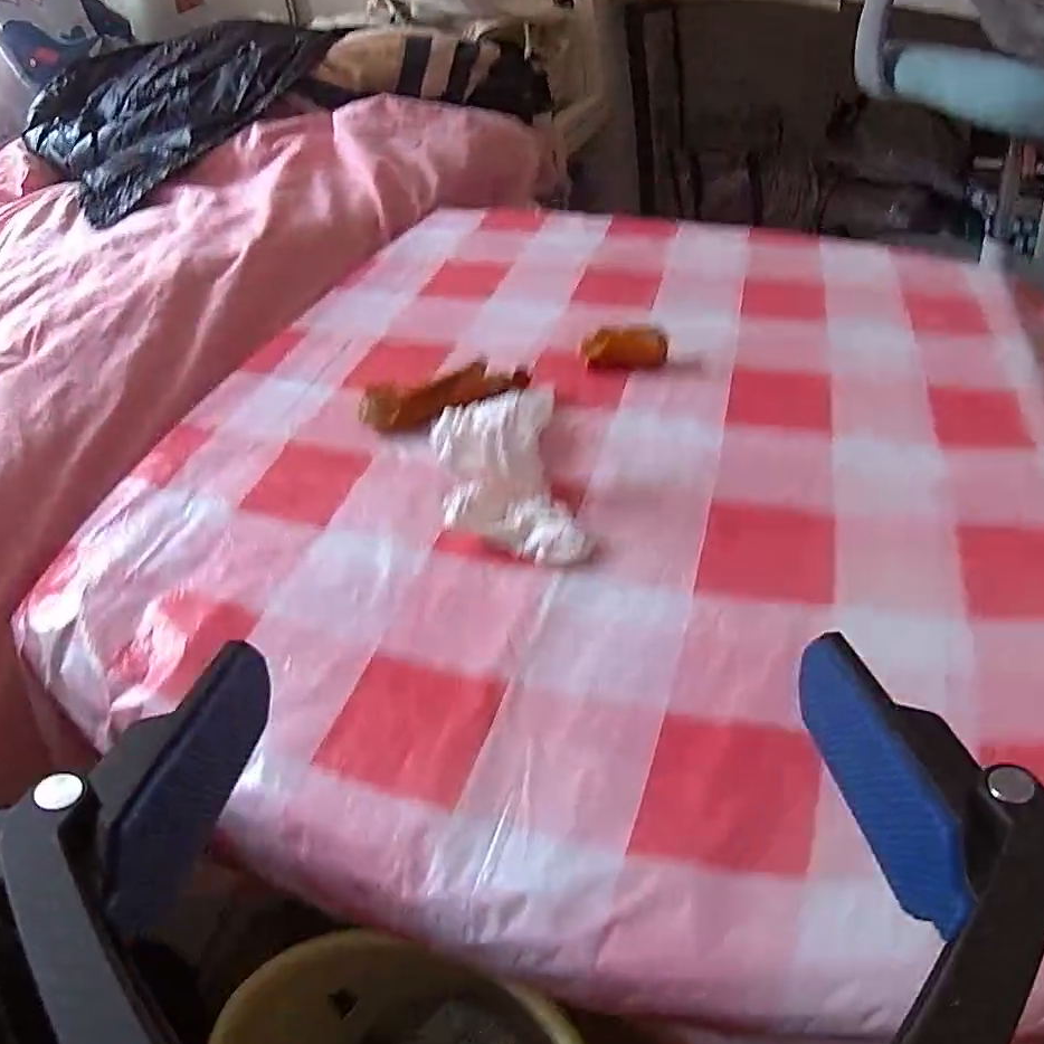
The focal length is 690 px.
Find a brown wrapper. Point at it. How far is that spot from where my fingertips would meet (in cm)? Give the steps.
Where the fingertips would meet: pixel (538, 650), depth: about 12.9 cm
Brown wrapper: pixel (439, 398), depth: about 35.2 cm
Forward = object depth - fingertip depth = 35.2 - 12.9 = 22.3 cm
Right of the fingertips: about -4.9 cm
Down from the fingertips: about -6.9 cm
Straight-line distance = sqrt(forward^2 + right^2 + down^2) = sqrt(22.3^2 + (-4.9)^2 + (-6.9)^2) = 23.9 cm
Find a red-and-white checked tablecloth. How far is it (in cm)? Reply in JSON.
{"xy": [758, 549], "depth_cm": 26.8}
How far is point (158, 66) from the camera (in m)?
0.90
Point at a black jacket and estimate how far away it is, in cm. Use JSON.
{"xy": [165, 102], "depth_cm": 74.6}
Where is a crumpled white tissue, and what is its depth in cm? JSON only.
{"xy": [506, 476], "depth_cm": 29.6}
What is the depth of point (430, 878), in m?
0.18
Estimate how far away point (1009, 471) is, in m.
0.27
